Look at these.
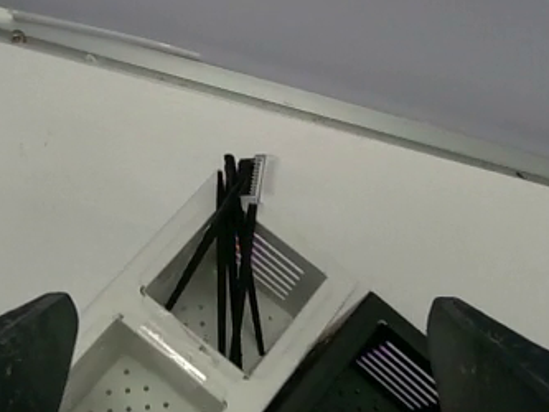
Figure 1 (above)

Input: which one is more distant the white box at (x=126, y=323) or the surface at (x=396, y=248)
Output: The surface at (x=396, y=248).
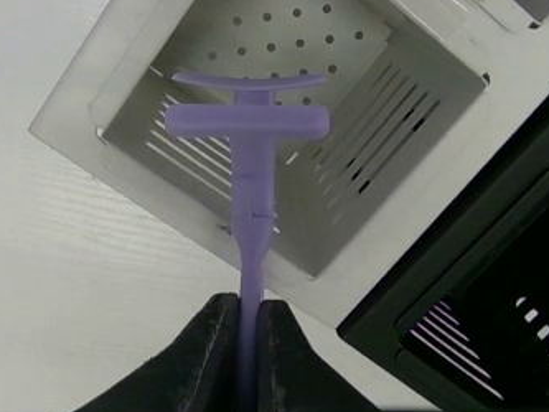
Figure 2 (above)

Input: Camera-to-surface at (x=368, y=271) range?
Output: 19.2 cm.
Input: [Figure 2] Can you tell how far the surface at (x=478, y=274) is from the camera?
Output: 31.1 cm.
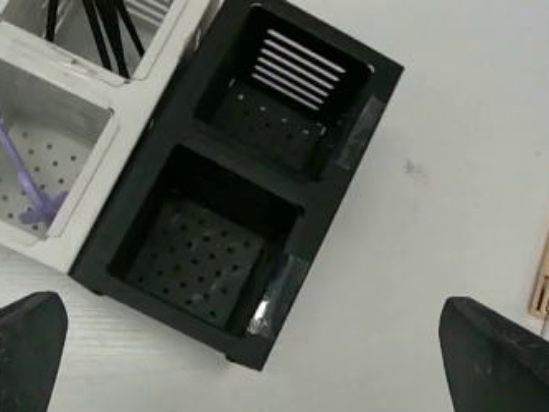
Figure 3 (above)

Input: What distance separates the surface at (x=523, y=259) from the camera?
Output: 49.4 cm.
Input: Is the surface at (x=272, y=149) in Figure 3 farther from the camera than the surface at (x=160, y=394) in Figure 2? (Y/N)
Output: Y.
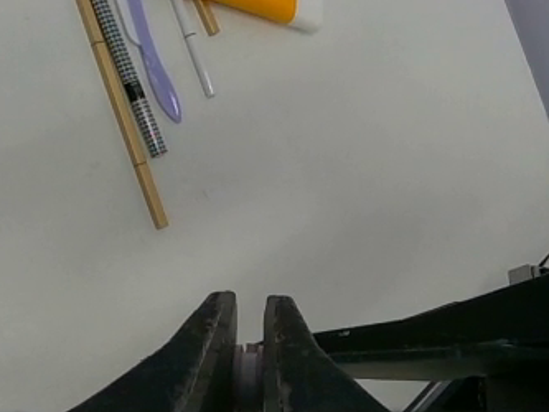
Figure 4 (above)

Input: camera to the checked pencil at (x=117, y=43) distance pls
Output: 37.6 cm.
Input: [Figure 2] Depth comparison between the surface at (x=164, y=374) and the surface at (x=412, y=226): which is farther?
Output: The surface at (x=412, y=226).
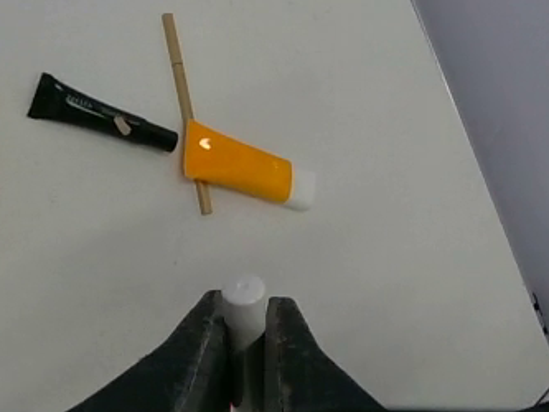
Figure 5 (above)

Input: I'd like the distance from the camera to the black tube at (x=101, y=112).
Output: 41.2 cm.
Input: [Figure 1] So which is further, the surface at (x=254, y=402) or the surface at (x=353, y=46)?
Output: The surface at (x=353, y=46).
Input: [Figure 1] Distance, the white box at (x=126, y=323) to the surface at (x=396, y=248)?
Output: 26.1 cm.
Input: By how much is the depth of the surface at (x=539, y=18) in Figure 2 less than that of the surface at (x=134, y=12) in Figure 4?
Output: 21.8 cm.
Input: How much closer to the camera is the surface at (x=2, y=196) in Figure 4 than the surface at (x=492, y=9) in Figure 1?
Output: 12.3 cm.
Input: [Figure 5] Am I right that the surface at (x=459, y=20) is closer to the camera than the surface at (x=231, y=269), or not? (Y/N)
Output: N.
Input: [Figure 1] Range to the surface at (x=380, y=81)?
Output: 56.2 cm.
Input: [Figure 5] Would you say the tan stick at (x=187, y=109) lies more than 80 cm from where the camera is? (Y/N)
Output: N.
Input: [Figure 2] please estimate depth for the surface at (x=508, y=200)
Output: 18.5 cm.
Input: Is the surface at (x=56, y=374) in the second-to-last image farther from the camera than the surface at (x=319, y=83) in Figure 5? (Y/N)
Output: N.
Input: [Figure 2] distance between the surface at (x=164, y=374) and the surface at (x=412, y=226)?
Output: 11.0 cm.
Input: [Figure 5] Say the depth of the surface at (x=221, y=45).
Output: 50.9 cm.
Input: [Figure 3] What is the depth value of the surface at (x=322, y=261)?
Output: 46.8 cm.
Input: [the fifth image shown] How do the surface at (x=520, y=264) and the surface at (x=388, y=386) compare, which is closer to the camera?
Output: The surface at (x=388, y=386).
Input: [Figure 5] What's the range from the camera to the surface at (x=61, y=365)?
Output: 37.4 cm.
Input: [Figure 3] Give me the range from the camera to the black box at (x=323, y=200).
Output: 34.1 cm.
